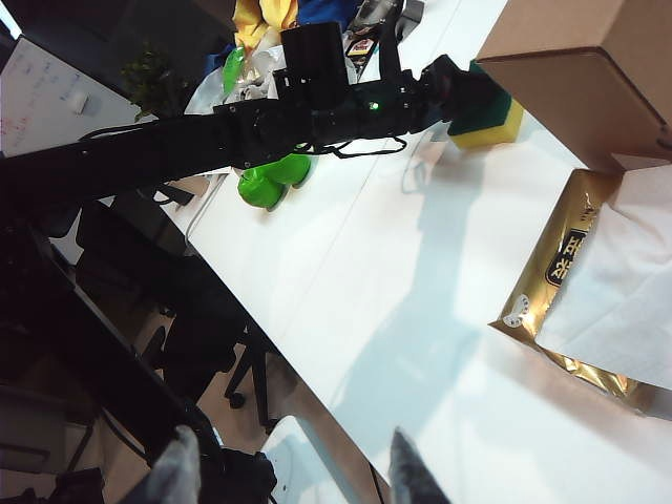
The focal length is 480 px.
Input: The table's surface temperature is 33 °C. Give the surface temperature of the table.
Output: 33 °C
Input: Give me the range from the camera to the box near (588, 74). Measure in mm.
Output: approx. 245 mm
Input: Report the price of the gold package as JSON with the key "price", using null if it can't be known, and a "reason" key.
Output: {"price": null, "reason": "The photo doesn't show what the package cost, so I can't tell."}
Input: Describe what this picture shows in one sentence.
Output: A black robot arm reaches over a white table and holds a yellow and green sponge near a cardboard box and a gold package of tissues, with assorted items at the far side.
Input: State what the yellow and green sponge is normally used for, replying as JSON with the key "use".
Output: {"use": "scrubbing and cleaning surfaces or dishes"}
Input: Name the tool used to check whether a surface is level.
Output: A spirit level
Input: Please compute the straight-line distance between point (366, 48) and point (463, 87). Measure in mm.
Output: approx. 453 mm
